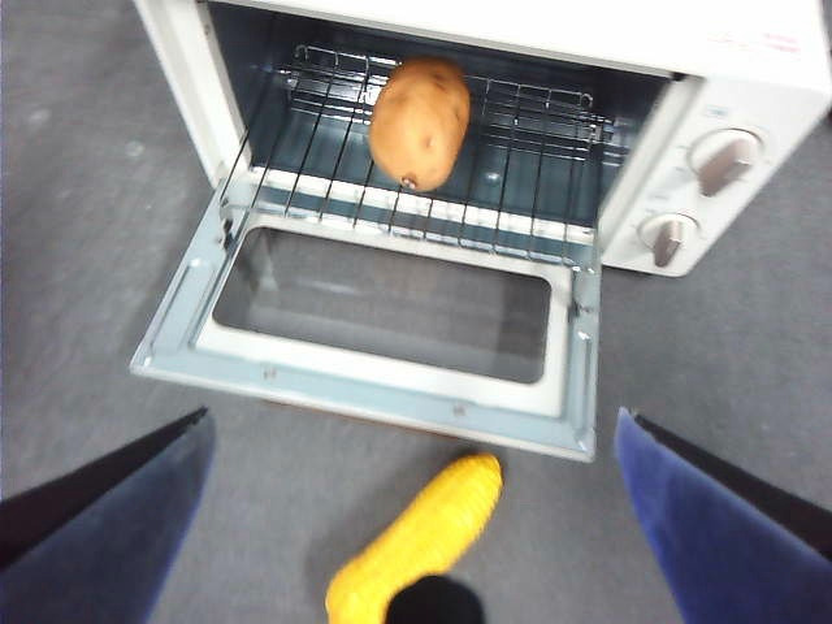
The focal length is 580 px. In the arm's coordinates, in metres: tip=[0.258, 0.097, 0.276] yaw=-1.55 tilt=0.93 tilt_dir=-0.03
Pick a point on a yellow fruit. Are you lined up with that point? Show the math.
Yellow fruit: pixel (423, 538)
Going straight down, the gripper lands at: (391, 568)
Gap right in the picture: about 0.017 m
Gap up in the picture: about 0.016 m
Picture right, in the arm's axes = (cos(yaw), sin(yaw)) = (cos(-1.55), sin(-1.55)) = (0.021, -1.000)
Picture up, in the arm's axes = (-sin(yaw), cos(yaw)) = (1.000, 0.021)
Move = gap right * picture right + gap up * picture up = 0.017 * (0.021, -1.000) + 0.016 * (1.000, 0.021) = (0.016, -0.017) m
Goal = tip + move = (0.258, 0.097) + (0.016, -0.017) = (0.274, 0.080) m
Distance to move = sqrt(0.016^2 + (-0.017)^2) = 0.023 m
Lined up (within 0.02 m)? 0.023 >= 0.02, so no
